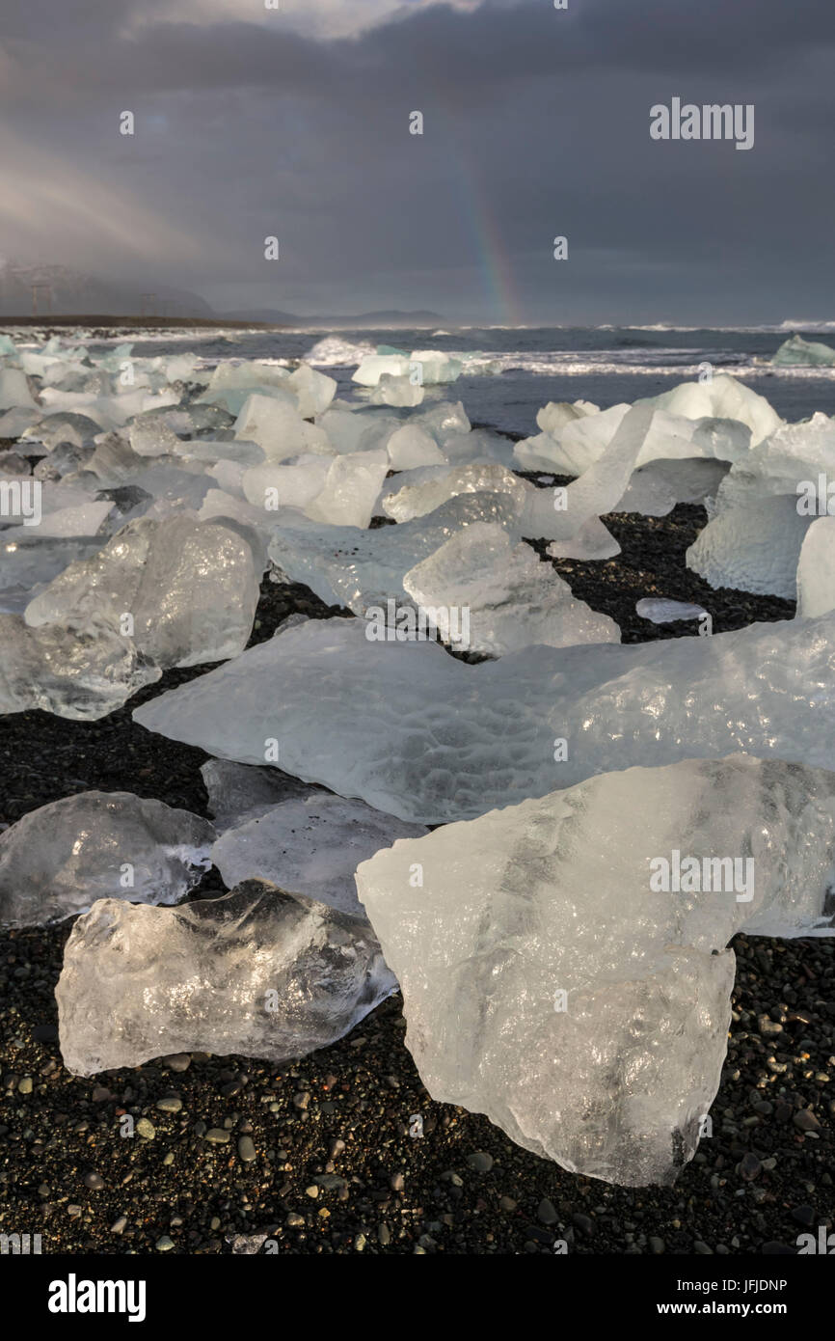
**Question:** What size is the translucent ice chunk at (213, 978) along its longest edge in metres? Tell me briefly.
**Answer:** Looks like 0.42m.

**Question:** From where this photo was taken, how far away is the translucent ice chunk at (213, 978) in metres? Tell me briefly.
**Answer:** Around 1.73m.

